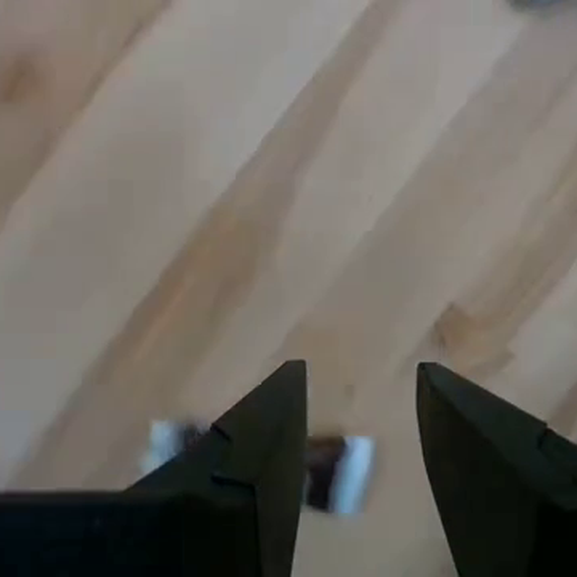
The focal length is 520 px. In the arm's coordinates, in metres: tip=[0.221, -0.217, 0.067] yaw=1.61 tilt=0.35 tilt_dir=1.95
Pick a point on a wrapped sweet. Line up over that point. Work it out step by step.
Wrapped sweet: at (337, 465)
Where the gripper would land: (280, 303)
Offset right in the image ≈ 0.017 m
Offset up in the image ≈ -0.060 m
Image right, in the arm's axes = (cos(yaw), sin(yaw)) = (cos(1.61), sin(1.61)) = (-0.039, 0.999)
Image up, in the arm's axes = (-sin(yaw), cos(yaw)) = (-0.999, -0.039)
Move = offset right * image right + offset up * image up = 0.017 * (-0.039, 0.999) + (-0.060) * (-0.999, -0.039) = (0.059, 0.019) m
Target = tip + move = (0.221, -0.217) + (0.059, 0.019) = (0.280, -0.198) m
Distance to move = sqrt(0.059^2 + 0.019^2) = 0.062 m
Lined up already (within 0.02 m)? 0.062 >= 0.02, so no
